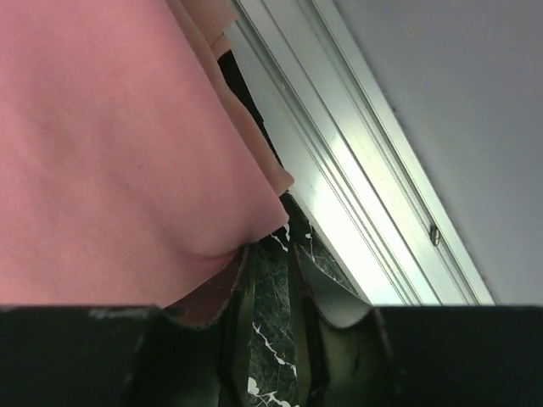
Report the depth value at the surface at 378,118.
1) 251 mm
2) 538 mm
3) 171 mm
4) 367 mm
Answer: 3) 171 mm
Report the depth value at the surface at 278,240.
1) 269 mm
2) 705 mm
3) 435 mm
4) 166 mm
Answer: 4) 166 mm
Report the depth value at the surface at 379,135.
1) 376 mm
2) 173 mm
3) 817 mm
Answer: 2) 173 mm
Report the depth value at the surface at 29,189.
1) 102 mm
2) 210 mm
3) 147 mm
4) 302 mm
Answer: 1) 102 mm
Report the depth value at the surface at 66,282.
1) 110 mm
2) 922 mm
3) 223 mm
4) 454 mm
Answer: 1) 110 mm
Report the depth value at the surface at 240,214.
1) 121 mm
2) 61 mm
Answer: 1) 121 mm
